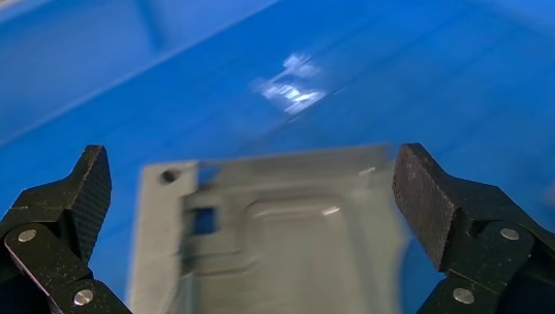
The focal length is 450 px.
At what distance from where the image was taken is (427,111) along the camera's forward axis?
349 millimetres

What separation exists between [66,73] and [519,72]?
35.6 cm

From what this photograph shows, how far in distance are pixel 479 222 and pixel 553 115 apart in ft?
0.878

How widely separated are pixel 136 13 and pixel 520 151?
0.982ft

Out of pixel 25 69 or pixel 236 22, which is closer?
pixel 25 69

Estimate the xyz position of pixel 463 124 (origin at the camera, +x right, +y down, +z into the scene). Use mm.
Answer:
(132, -24, 340)

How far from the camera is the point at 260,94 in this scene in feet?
1.194

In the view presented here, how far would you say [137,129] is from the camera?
346 millimetres

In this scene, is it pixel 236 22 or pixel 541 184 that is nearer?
pixel 541 184

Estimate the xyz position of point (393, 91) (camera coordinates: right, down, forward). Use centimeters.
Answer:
(8.9, -5.2, 36.2)

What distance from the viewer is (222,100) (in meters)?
0.361

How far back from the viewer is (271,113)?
0.352 metres

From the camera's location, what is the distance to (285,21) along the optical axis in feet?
1.374

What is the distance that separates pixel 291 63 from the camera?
38.5 cm

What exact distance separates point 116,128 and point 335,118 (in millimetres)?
172

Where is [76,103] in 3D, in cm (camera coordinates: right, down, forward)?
(-17.0, -4.5, 36.2)

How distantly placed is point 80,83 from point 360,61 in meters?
0.234

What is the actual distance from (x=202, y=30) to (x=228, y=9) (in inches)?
1.27

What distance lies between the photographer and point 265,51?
395mm

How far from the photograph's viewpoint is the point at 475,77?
368 millimetres
